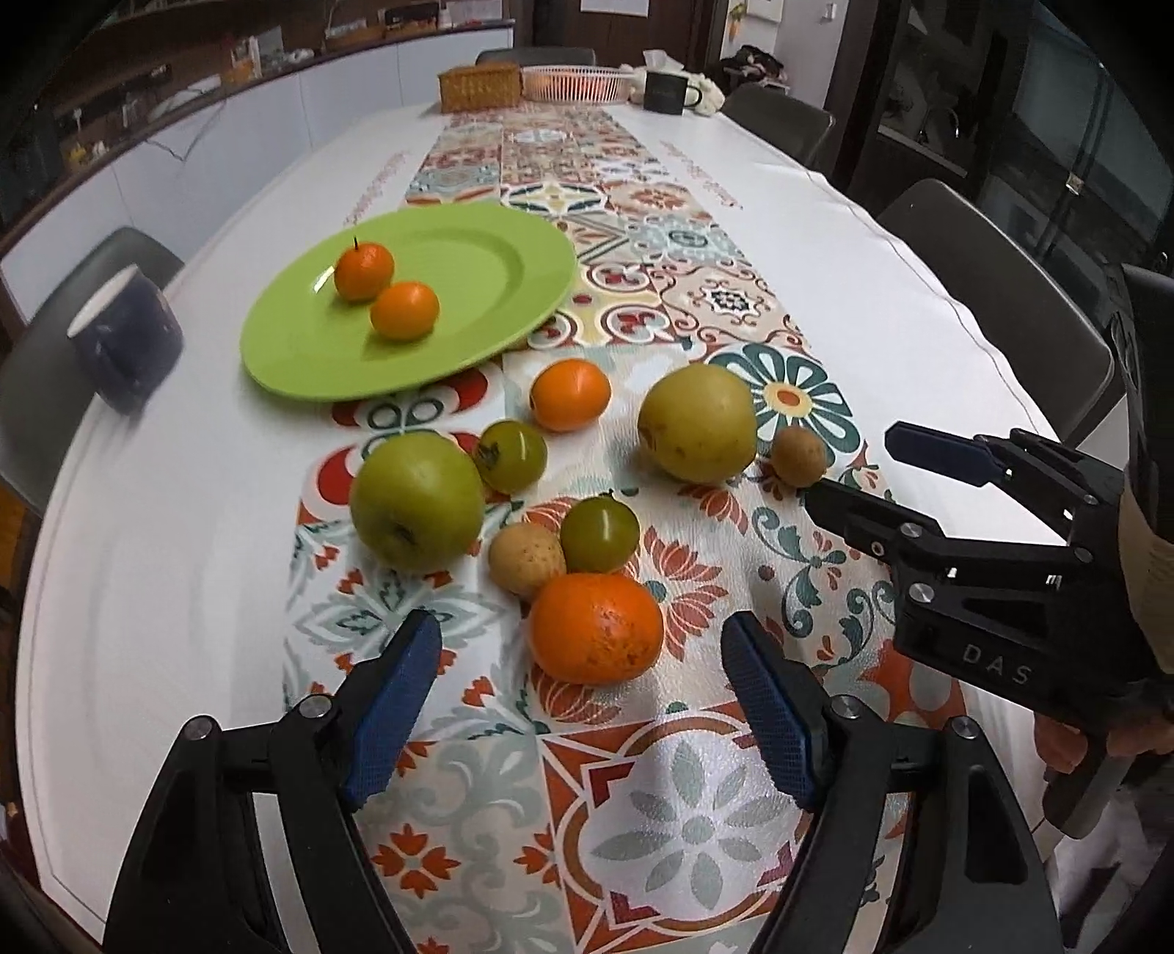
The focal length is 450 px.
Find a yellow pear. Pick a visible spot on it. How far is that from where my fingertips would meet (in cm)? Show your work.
Where the fingertips would meet: pixel (581, 616), depth ≈ 13.1 cm
Yellow pear: pixel (698, 424), depth ≈ 16.0 cm
Ahead = object depth − fingertip depth = 16.0 − 13.1 = 2.9 cm
Right of the fingertips ≈ 4.3 cm
Down from the fingertips ≈ -6.2 cm
Straight-line distance = √(ahead² + right² + down²) = √(2.9² + 4.3² + (-6.2)²) = 8.1 cm
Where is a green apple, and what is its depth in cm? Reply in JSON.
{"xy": [415, 501], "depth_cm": 13.4}
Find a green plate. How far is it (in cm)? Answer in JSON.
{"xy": [470, 346], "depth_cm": 20.5}
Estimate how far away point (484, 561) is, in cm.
17.0
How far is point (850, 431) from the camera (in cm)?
21.7
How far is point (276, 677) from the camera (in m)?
0.138
